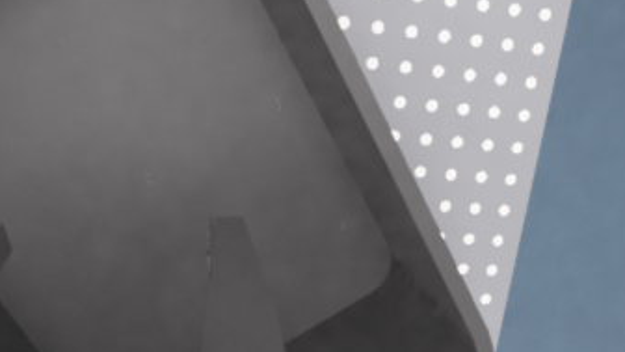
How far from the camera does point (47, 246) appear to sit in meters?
0.224

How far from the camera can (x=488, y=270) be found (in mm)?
299

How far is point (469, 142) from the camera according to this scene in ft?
0.885

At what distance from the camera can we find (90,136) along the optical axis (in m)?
0.213

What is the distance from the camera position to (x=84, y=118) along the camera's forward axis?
21.0 cm

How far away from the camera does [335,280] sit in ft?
0.889

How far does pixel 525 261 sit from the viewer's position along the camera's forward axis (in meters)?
1.257

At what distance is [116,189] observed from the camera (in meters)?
0.224
